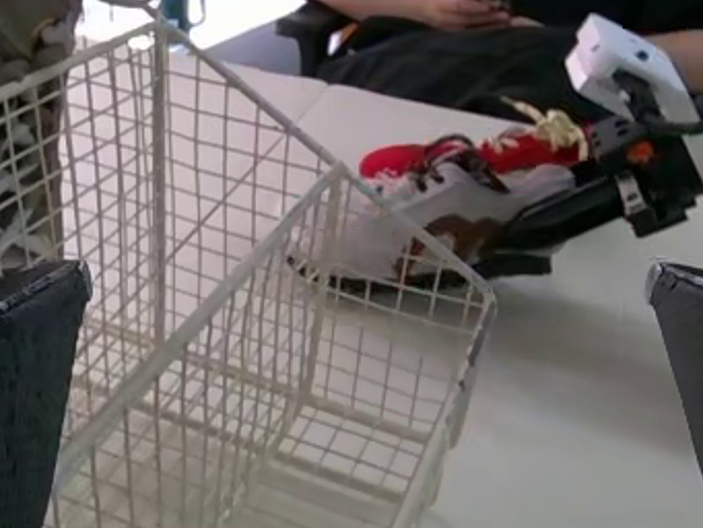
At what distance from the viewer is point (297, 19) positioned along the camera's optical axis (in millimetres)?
1184

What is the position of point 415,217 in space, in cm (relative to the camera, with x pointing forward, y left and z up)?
(44.3, -3.4, 2.6)

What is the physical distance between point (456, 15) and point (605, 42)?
0.690 m

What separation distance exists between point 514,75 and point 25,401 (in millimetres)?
812

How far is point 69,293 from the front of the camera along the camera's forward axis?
0.093 meters

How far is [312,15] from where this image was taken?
1.222 m

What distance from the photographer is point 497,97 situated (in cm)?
79.8

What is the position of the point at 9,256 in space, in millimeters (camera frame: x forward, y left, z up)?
(258, 111, 3)

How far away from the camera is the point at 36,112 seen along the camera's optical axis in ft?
0.796

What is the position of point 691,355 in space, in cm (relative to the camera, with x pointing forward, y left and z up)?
(9.7, -3.9, -1.0)

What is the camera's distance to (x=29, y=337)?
8.1cm

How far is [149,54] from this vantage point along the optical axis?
28.9 cm

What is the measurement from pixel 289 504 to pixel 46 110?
188 millimetres

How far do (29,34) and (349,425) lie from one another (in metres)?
0.230

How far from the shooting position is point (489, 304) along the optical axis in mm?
301

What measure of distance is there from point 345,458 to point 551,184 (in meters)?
0.193

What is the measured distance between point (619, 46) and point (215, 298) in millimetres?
281

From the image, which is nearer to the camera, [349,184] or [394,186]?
[349,184]

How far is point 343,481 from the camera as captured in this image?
1.166 ft
